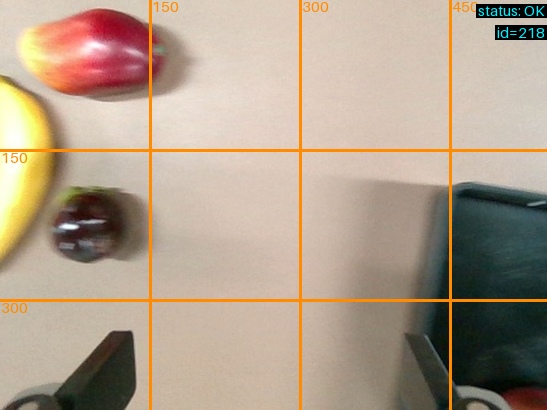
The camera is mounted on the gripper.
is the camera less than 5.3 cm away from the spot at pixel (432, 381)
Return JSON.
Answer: {"result": false}
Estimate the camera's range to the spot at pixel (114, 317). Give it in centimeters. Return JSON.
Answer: {"result_cm": 43.2}
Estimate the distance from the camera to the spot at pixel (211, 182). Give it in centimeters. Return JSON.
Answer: {"result_cm": 39.6}
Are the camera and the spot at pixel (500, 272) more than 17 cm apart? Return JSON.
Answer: {"result": true}
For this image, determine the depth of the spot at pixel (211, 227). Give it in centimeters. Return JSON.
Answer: {"result_cm": 40.2}
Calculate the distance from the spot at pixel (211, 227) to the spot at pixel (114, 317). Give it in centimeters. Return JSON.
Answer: {"result_cm": 12.9}
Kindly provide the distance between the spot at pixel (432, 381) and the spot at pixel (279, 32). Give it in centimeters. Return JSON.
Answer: {"result_cm": 31.5}
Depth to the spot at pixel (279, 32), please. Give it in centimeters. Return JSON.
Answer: {"result_cm": 36.9}
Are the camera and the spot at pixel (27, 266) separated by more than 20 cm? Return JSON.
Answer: {"result": true}
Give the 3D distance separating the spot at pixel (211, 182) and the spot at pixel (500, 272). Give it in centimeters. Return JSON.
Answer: {"result_cm": 25.0}
